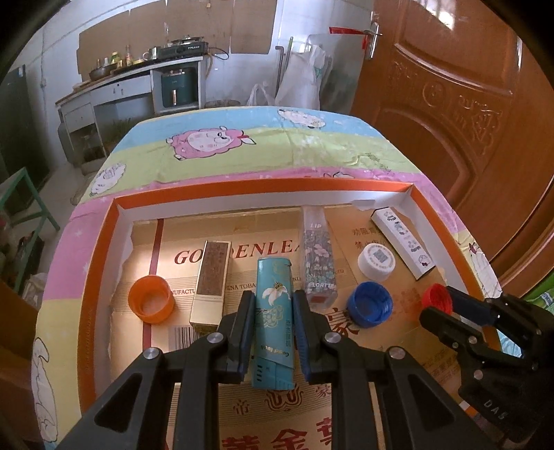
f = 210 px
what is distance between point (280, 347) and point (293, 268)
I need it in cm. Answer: Roughly 6 cm
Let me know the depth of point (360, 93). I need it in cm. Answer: Roughly 70 cm
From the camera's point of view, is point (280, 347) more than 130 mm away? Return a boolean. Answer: False
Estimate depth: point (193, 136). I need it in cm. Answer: Roughly 28 cm
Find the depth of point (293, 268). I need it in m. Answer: Roughly 0.15 m
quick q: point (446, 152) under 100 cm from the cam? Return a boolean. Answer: True
